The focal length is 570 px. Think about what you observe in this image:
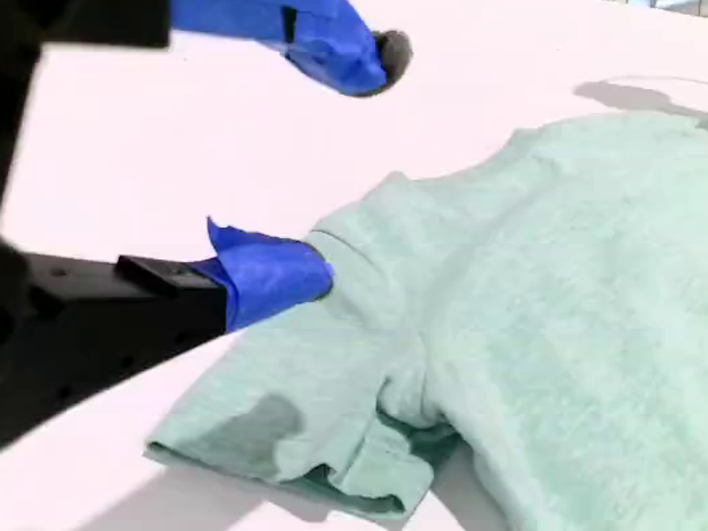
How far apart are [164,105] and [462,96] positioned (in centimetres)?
18.4

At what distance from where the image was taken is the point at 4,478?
0.135 meters

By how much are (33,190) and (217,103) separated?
0.138m

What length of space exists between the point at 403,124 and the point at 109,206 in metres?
0.161

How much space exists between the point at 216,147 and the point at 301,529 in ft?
0.762

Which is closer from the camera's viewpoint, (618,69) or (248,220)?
(248,220)

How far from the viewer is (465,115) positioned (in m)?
0.333

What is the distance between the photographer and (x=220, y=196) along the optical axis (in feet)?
0.834

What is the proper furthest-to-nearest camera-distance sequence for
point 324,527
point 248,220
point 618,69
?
point 618,69
point 248,220
point 324,527

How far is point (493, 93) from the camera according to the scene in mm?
363

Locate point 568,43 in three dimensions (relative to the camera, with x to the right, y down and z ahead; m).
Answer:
(0.174, -0.198, 0.466)

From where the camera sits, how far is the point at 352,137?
1.013ft

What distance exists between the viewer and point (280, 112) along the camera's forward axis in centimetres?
34.8

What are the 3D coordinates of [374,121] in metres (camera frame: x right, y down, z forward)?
(0.012, -0.090, 0.329)

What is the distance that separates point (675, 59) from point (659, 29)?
0.336ft

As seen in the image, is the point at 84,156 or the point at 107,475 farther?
the point at 84,156

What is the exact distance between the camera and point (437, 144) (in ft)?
0.974

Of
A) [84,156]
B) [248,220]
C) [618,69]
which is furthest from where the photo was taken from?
[618,69]

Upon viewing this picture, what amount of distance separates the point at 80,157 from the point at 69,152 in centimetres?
1.0

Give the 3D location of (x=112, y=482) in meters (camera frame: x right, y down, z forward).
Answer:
(-0.053, 0.053, 0.132)

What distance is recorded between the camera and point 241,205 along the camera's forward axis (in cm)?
24.6

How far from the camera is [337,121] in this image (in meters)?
0.331
